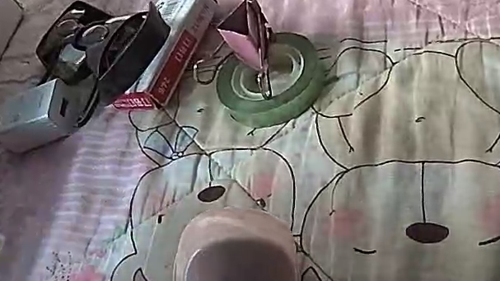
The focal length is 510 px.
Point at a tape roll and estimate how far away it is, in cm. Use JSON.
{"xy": [296, 71], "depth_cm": 21.2}
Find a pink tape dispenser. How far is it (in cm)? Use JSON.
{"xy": [237, 272], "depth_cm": 9.7}
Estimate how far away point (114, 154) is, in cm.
24.2
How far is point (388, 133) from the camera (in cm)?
18.6
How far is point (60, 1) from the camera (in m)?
0.359
